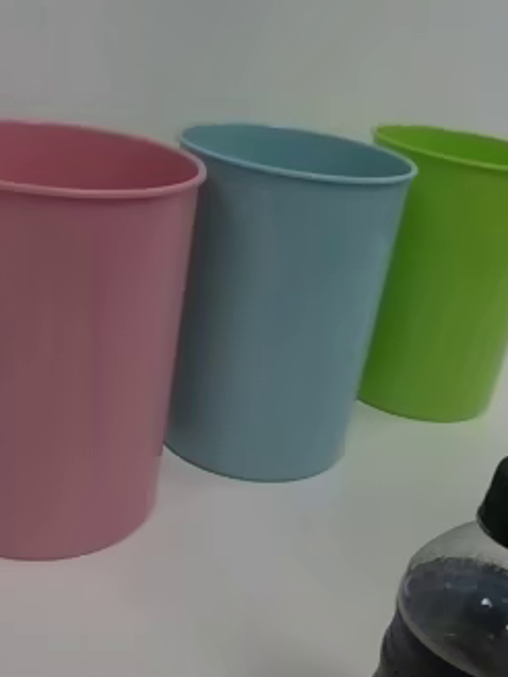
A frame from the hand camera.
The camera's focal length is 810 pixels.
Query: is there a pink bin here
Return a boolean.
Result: True
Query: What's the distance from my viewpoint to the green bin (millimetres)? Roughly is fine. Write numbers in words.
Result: Six hundred forty-four millimetres
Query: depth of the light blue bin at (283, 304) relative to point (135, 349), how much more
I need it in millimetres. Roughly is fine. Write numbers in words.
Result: Eighty millimetres
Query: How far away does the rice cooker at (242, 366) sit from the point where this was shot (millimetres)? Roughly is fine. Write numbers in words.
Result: Can't see any rice cooker
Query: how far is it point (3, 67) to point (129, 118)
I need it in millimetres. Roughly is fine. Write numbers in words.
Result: One hundred four millimetres
